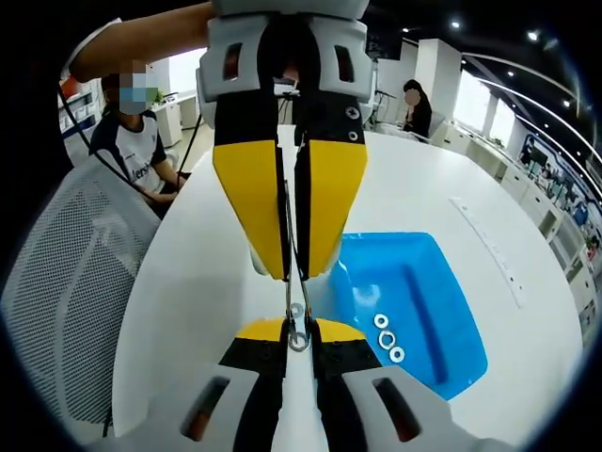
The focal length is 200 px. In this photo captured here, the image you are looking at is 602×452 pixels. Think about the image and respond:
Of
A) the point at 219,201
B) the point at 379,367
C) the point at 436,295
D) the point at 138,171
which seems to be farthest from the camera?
the point at 138,171

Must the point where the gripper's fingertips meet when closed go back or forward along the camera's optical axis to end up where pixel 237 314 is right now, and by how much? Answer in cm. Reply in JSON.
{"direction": "forward", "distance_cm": 4.6}

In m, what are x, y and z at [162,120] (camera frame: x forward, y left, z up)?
(2.114, 2.139, 1.669)

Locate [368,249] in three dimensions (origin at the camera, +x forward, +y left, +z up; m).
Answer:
(0.195, -0.066, -0.020)

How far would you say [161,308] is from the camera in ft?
0.524

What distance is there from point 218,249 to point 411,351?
0.794 feet

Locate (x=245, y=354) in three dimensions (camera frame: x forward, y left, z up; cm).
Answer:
(6.7, 2.3, -5.1)

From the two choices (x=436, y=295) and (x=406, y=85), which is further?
(x=406, y=85)

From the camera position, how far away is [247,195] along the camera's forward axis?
0.197 feet

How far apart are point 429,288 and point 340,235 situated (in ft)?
0.591

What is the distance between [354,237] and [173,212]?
27.3cm

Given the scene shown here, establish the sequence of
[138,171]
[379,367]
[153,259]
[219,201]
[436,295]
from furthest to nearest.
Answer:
[138,171] → [219,201] → [153,259] → [436,295] → [379,367]

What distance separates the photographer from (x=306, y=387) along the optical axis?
12.6 centimetres

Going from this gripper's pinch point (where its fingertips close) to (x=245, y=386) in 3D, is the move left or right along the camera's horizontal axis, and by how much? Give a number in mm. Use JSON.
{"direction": "left", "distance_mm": 23}

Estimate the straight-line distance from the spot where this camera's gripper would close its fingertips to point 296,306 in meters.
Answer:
0.058

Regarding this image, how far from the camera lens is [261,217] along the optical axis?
6.2cm

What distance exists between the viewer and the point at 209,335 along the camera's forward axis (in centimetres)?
15.1

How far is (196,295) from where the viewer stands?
0.588 ft

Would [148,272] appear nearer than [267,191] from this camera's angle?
No

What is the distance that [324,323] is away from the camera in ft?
0.311

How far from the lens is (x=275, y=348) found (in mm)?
73

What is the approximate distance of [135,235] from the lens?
214 millimetres

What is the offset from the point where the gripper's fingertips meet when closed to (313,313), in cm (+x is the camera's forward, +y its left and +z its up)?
(5.4, -0.6, -1.8)

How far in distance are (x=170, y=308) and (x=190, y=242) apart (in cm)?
9.5

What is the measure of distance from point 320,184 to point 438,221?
1.104 feet

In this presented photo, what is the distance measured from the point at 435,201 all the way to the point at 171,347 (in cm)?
48.4

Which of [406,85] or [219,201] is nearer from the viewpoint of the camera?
[219,201]
